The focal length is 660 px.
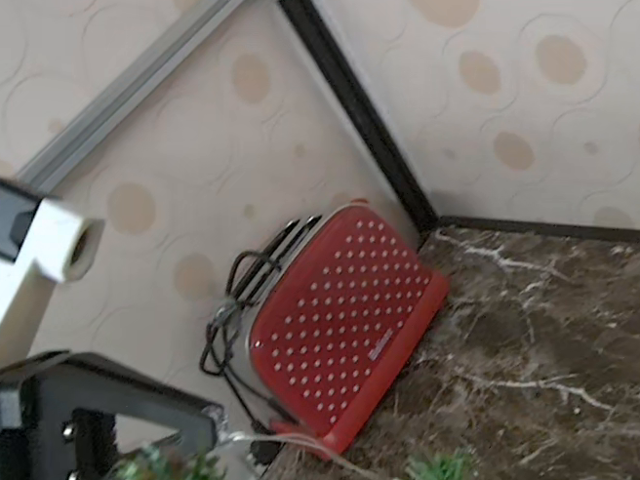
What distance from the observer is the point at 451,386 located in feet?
2.461

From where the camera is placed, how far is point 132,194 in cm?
79.7

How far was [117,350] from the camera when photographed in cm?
79.5

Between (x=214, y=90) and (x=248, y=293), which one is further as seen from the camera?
(x=214, y=90)

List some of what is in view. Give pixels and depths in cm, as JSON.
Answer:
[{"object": "red toaster", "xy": [340, 334], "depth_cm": 76.8}]

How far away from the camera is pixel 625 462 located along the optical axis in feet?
1.844

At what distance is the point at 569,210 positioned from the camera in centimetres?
84.9

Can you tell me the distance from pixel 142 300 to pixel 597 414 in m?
0.533

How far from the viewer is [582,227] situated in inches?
31.86

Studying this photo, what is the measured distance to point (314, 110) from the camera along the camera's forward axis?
948mm

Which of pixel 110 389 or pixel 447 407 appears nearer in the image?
pixel 110 389

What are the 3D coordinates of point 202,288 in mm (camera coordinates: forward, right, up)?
(856, -147, -62)

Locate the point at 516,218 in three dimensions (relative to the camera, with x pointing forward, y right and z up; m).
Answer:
(0.929, 0.286, 0.027)

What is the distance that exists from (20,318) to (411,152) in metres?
0.739

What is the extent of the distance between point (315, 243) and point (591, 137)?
0.337 metres

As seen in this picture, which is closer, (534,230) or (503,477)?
(503,477)

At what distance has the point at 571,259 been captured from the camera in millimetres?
782

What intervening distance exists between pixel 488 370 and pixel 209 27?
1.629 ft
